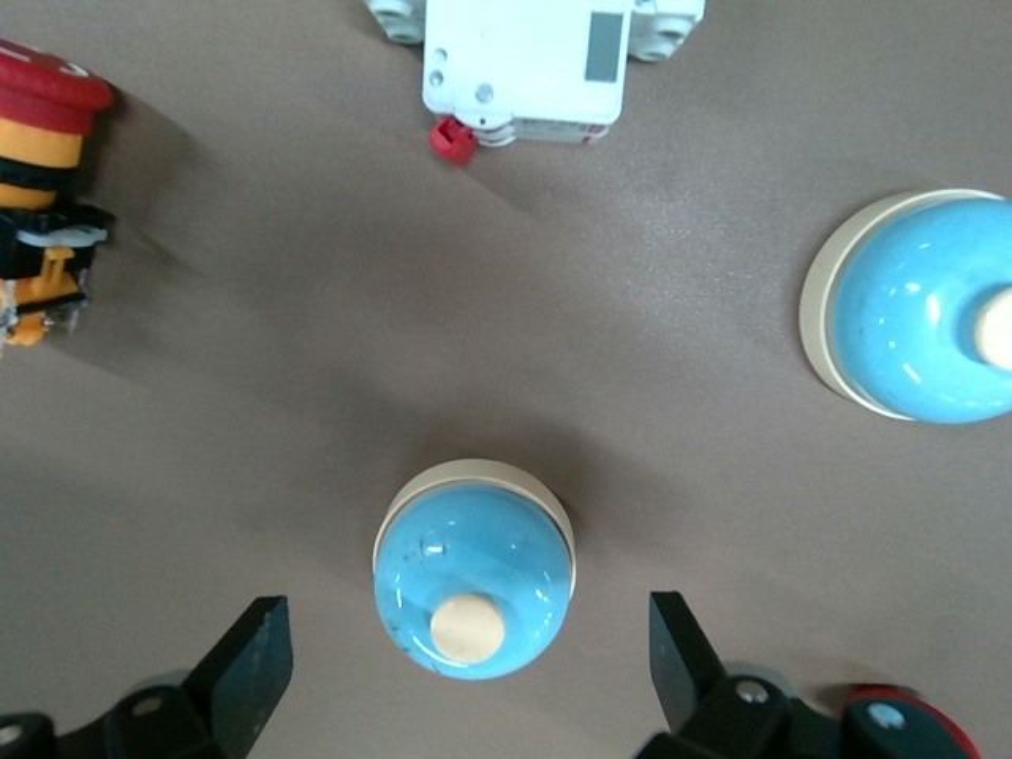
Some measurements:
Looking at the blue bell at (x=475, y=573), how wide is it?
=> 5.9 centimeters
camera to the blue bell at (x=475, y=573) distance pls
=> 16.4 centimeters
